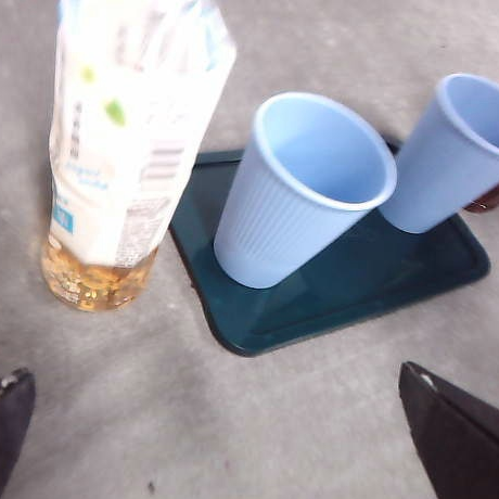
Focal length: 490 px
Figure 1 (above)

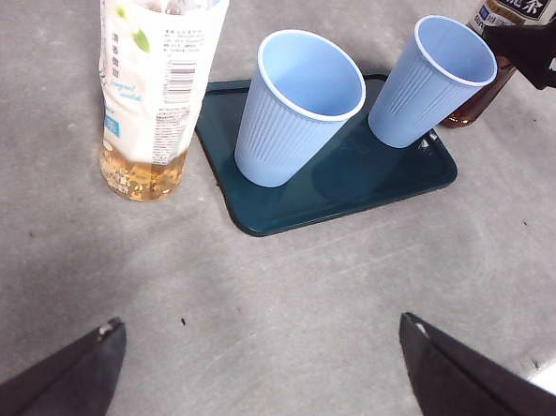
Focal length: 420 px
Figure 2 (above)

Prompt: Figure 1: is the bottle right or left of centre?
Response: Left.

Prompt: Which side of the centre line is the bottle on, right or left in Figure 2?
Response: Left.

